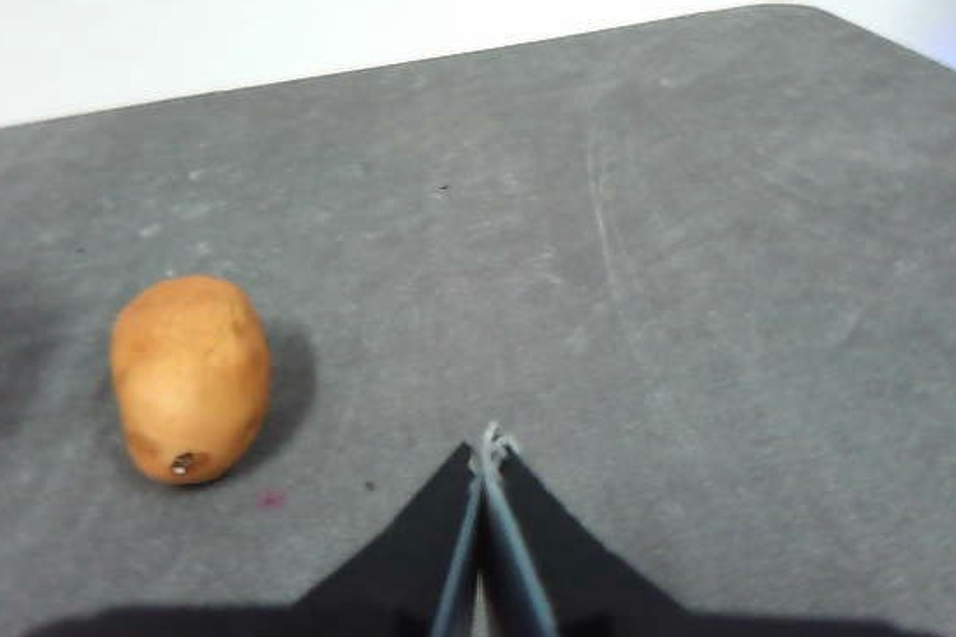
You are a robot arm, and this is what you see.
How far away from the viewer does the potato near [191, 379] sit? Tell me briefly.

From the lens, the potato near [191, 379] is about 28.2 cm away.

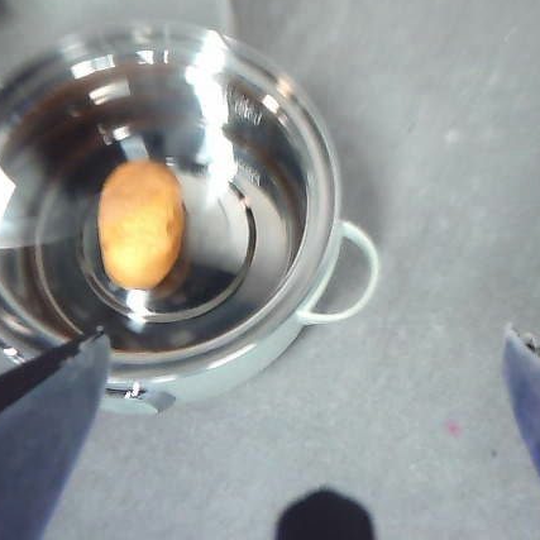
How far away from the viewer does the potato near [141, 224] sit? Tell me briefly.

From the lens, the potato near [141, 224] is about 37.6 cm away.

